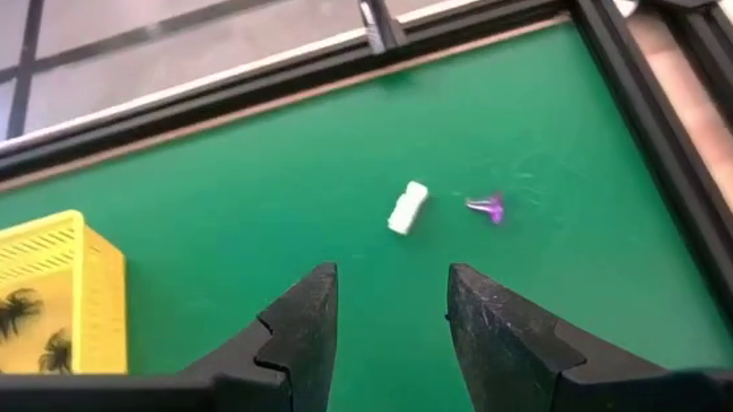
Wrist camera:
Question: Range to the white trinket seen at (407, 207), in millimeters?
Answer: 272 mm

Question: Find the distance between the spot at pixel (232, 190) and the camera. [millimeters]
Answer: 311 mm

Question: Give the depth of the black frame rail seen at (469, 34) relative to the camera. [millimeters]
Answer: 308 mm

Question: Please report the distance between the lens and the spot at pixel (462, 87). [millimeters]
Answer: 303 mm

